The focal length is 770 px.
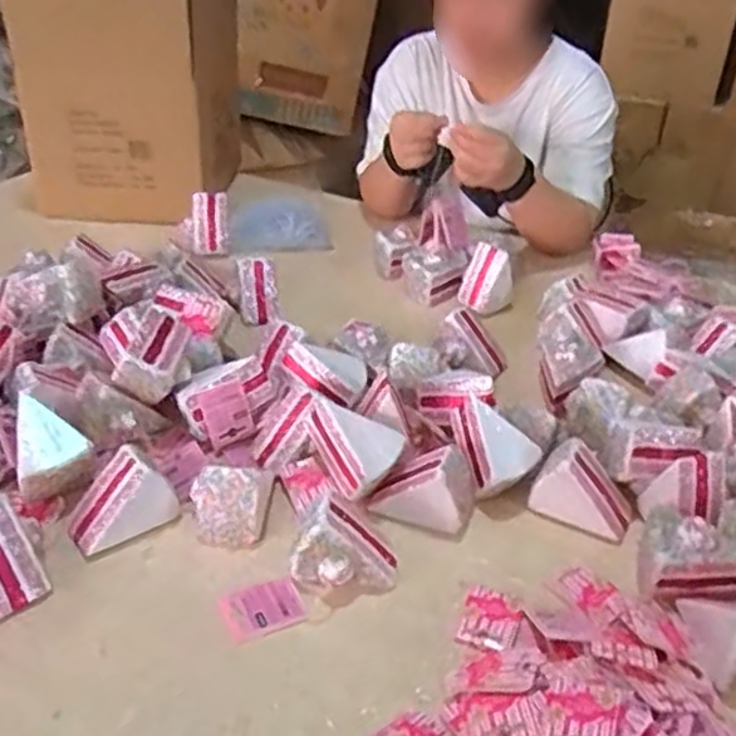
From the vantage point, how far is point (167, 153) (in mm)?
1202

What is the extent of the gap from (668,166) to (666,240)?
68.8 cm

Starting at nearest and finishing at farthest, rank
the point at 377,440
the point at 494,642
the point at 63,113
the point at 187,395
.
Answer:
the point at 494,642 < the point at 377,440 < the point at 187,395 < the point at 63,113

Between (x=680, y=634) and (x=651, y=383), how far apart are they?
13.36 inches

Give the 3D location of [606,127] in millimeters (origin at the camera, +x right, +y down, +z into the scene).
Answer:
(392, -396, 1274)

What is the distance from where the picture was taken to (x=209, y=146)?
126.6 centimetres

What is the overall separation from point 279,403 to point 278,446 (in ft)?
0.210

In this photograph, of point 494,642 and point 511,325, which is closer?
point 494,642

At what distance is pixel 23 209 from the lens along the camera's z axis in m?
1.288

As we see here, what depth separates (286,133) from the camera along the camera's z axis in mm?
2646

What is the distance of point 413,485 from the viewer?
2.294 feet

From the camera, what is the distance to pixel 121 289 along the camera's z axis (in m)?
0.955

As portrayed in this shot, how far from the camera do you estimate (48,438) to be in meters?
0.704

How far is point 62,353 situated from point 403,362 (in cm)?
37.5

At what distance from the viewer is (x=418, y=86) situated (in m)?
1.379

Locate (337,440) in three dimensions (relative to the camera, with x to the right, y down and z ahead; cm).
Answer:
(-2.9, 6.7, 72.2)

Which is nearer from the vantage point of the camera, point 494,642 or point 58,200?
point 494,642

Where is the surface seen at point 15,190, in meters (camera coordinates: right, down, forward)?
(-0.605, -0.305, 1.328)

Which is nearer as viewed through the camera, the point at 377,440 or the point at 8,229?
the point at 377,440

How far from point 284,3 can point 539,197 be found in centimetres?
135.8

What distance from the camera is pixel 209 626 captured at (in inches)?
23.90

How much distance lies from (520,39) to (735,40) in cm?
130.7

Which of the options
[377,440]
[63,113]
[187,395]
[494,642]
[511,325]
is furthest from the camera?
[63,113]
